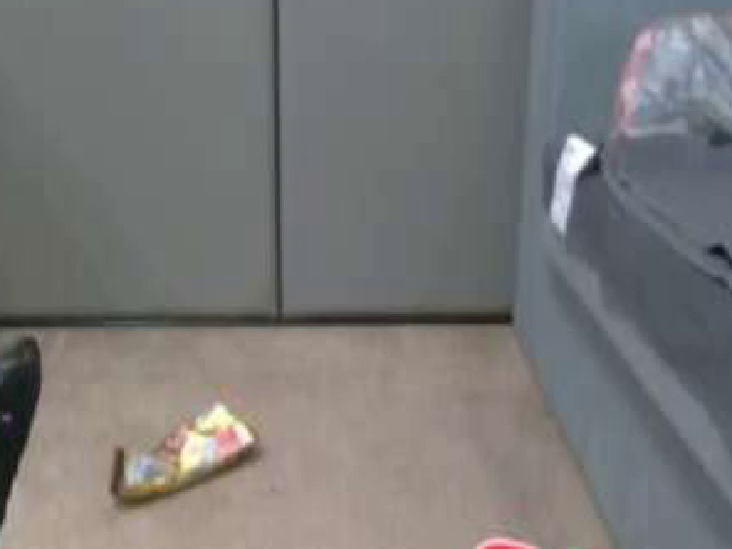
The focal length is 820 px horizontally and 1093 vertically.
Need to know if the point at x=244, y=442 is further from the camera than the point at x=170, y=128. no
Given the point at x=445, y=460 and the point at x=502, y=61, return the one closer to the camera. point at x=445, y=460
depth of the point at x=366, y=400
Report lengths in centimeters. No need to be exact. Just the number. 113
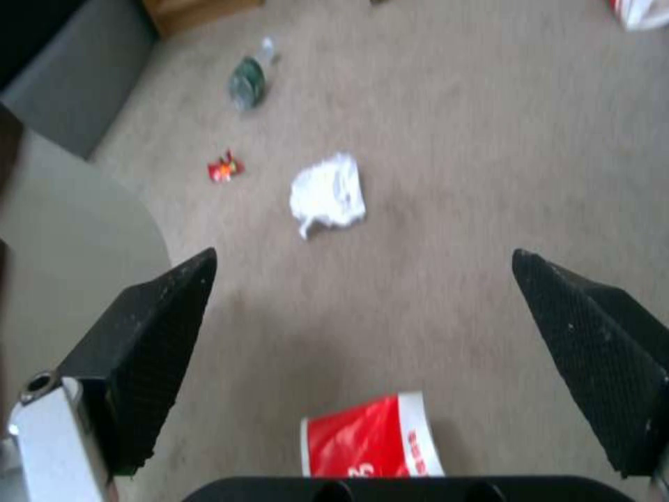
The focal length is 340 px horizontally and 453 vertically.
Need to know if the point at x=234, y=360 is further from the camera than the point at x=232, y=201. no
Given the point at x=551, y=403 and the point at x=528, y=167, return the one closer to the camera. point at x=551, y=403
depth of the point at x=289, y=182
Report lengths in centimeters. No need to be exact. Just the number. 57
